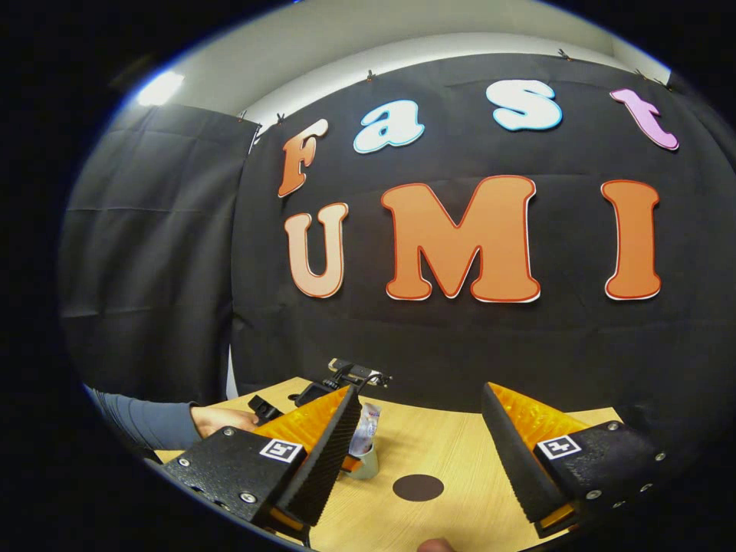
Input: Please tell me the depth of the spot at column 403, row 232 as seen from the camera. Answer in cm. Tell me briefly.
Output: Somewhere near 56.5 centimetres.
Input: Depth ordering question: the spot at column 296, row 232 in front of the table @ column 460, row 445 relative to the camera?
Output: No.
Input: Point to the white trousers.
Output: No white trousers in view, so I can't say.
